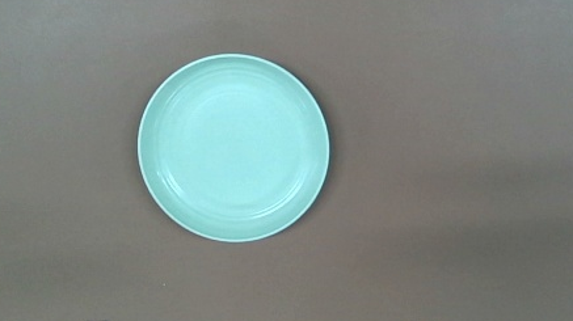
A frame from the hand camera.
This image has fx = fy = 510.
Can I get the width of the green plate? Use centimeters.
20.0 cm
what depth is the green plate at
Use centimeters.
54.6 cm
